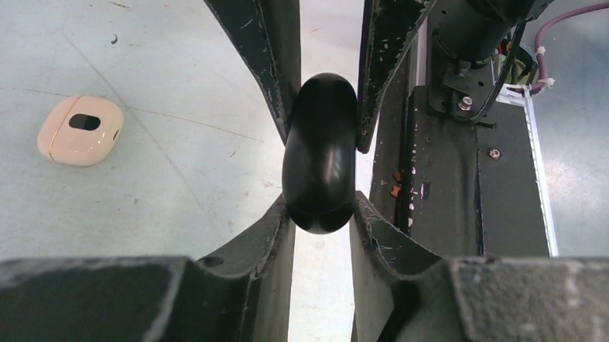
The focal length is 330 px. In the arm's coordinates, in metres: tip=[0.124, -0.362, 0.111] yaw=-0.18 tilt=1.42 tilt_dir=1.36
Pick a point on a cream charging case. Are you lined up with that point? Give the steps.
Cream charging case: pixel (80, 129)
Where the gripper would land if it went straight down: (324, 196)
Error right in the image: about -0.160 m
Error up in the image: about 0.073 m
Image right, in the arm's axes = (cos(yaw), sin(yaw)) = (cos(-0.18), sin(-0.18)) = (0.984, -0.179)
Image up, in the arm's axes = (-sin(yaw), cos(yaw)) = (0.179, 0.984)
Move = error right * image right + error up * image up = -0.160 * (0.984, -0.179) + 0.073 * (0.179, 0.984) = (-0.144, 0.100) m
Goal = tip + move = (0.124, -0.362) + (-0.144, 0.100) = (-0.020, -0.262) m
Distance to move = sqrt((-0.144)^2 + 0.100^2) = 0.175 m
Lined up (within 0.02 m)? 0.175 >= 0.02, so no
